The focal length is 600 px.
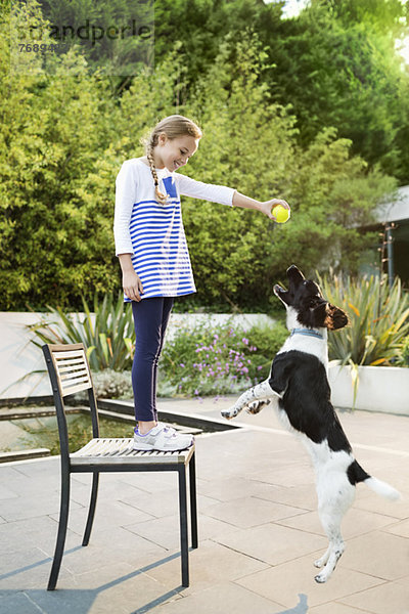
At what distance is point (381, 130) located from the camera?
18.4m

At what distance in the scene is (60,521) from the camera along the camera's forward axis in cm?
238

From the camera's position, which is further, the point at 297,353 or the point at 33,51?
the point at 33,51

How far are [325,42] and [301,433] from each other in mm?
20133

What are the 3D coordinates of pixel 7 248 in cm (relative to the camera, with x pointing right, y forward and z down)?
(-309, 945, -92)

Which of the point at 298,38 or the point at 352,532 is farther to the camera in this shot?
the point at 298,38

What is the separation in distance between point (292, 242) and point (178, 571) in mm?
10713

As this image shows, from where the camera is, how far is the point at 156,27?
54.4ft

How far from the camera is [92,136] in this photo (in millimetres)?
10086

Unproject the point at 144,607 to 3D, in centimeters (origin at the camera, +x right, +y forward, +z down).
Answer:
(-22, 218, 109)

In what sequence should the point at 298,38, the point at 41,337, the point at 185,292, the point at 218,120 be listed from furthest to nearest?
the point at 298,38 > the point at 218,120 > the point at 41,337 > the point at 185,292

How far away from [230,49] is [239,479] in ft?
46.9

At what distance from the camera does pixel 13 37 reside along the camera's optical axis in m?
9.17

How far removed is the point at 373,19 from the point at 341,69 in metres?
4.40

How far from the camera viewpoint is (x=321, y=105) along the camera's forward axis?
18.9m

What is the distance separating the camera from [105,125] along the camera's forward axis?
10984mm

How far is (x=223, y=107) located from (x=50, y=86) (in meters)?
3.92

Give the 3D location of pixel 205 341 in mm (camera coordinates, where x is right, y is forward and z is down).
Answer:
(8, 8992, 512)

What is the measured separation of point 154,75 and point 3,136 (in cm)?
439

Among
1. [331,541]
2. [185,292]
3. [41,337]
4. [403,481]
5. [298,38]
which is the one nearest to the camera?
[331,541]

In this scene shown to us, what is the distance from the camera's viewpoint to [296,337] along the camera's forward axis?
228 centimetres

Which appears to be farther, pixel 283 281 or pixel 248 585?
pixel 283 281

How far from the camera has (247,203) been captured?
287 cm
